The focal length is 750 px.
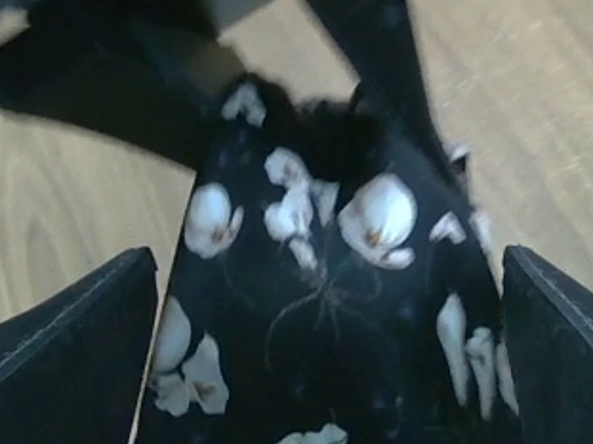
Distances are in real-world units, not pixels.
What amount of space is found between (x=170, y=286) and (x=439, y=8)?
27.8 cm

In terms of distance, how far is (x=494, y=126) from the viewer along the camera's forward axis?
0.336m

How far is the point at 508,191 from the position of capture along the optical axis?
320 mm

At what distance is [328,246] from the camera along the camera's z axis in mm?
140

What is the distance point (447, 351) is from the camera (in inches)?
5.51

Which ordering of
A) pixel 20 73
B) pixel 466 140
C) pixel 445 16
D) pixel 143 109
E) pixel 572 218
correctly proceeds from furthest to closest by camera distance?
1. pixel 445 16
2. pixel 466 140
3. pixel 572 218
4. pixel 143 109
5. pixel 20 73

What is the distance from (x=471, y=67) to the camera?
353mm

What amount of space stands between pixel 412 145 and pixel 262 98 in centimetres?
3.5

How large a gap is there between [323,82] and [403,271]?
237 millimetres

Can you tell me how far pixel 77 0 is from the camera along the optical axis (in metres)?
0.123

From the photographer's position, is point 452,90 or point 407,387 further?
point 452,90

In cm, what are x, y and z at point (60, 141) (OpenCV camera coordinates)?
(-11.7, -4.0, 37.9)

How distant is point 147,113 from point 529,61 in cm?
25.3

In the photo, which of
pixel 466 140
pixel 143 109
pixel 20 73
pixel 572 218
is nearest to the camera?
pixel 20 73

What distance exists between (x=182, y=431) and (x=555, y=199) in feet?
0.733

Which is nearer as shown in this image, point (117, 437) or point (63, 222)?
point (117, 437)

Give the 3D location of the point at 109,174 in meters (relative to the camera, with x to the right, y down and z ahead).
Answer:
(-0.089, -0.023, 0.365)

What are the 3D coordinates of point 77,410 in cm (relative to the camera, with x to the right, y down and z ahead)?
(-3.2, 2.7, 11.4)

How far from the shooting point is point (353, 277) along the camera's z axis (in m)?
0.139

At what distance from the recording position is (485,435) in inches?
5.52

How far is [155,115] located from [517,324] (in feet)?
0.260

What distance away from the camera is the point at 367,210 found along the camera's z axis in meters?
0.148

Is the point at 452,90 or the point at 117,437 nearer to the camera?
the point at 117,437
